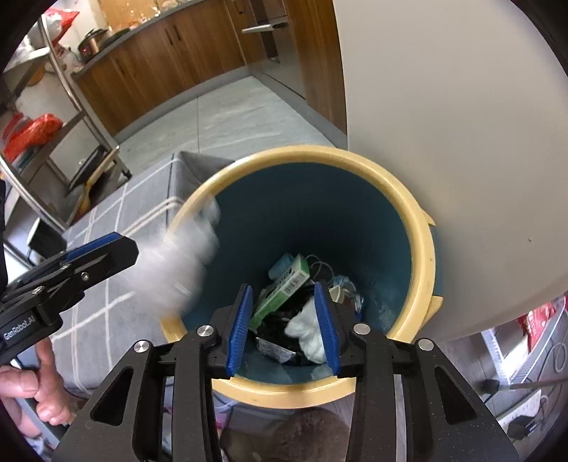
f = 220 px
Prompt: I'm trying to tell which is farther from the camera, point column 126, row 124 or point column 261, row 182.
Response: point column 126, row 124

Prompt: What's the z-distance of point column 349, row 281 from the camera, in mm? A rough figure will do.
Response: 333 mm

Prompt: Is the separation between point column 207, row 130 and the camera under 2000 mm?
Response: yes

